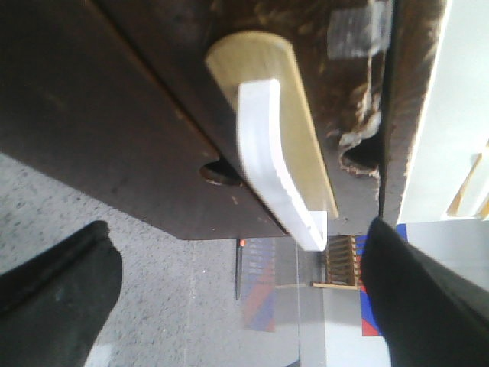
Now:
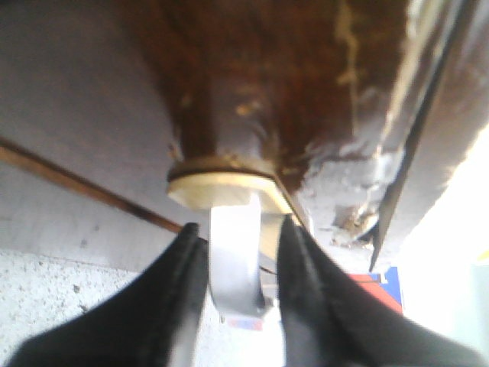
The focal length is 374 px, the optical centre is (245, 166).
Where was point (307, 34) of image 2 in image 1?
out of view
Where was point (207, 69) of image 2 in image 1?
out of view
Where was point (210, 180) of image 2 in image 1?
[241, 35]
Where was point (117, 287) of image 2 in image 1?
[142, 239]
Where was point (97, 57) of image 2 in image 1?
out of view
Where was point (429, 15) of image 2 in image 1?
out of view
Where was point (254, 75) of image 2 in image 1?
out of view
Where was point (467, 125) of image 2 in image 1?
out of view
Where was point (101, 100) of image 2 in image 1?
out of view
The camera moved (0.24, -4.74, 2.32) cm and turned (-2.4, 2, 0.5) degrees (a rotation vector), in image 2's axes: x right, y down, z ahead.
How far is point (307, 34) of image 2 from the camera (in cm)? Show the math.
Same point in image 1: out of view, so can't triangulate
Estimated depth ≈ 5.0 cm
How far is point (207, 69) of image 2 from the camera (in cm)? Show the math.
Same point in image 1: out of view, so can't triangulate
Estimated depth ≈ 5.7 cm
